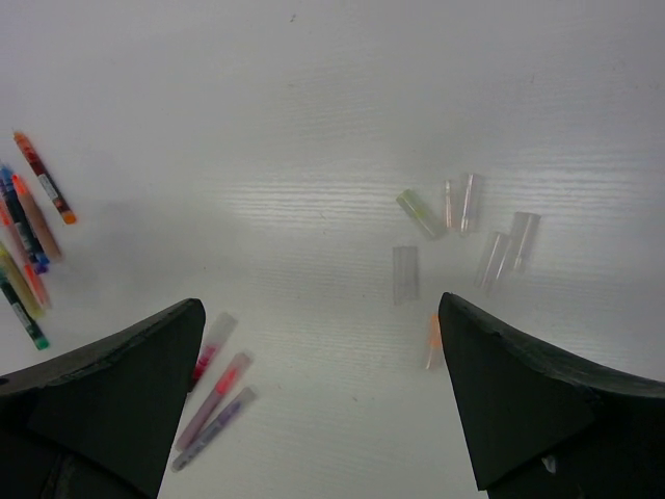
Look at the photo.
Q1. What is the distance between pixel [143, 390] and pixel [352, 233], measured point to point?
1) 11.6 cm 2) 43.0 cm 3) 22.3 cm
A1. 3

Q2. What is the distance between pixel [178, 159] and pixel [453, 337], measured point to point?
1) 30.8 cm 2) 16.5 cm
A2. 1

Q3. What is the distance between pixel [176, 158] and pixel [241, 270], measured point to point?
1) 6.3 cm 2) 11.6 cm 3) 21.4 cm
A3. 2

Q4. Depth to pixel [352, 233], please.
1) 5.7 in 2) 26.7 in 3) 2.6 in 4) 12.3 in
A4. 4

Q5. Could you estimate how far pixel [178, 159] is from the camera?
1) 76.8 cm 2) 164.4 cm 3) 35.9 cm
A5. 3

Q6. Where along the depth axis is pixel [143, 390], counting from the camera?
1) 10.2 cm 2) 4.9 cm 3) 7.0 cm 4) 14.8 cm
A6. 1

